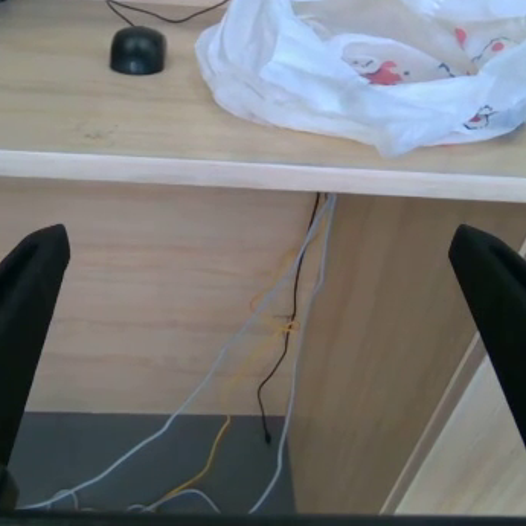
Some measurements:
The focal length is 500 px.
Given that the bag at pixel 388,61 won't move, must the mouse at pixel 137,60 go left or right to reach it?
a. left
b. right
b. right

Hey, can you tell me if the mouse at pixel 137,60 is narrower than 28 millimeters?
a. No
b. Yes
a. No

